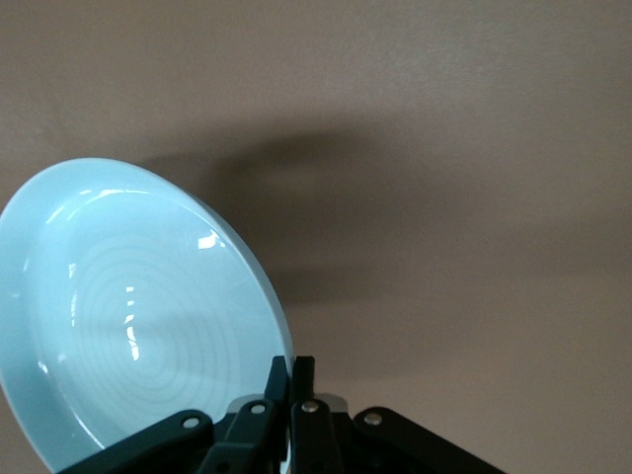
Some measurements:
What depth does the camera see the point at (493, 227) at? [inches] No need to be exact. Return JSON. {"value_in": 10}
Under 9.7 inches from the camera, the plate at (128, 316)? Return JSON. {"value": true}
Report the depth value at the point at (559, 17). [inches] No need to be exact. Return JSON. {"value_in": 8}
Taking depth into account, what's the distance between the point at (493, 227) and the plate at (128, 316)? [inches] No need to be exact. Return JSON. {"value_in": 9}
